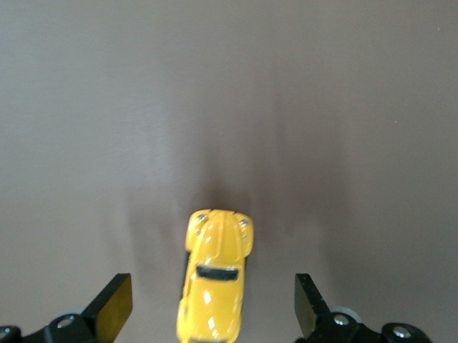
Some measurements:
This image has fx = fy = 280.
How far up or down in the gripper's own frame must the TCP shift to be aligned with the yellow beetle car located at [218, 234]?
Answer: 2.2 centimetres up
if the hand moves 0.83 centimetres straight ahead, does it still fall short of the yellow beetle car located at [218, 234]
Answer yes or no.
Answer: yes
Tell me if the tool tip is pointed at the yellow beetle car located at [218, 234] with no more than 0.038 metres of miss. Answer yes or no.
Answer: yes
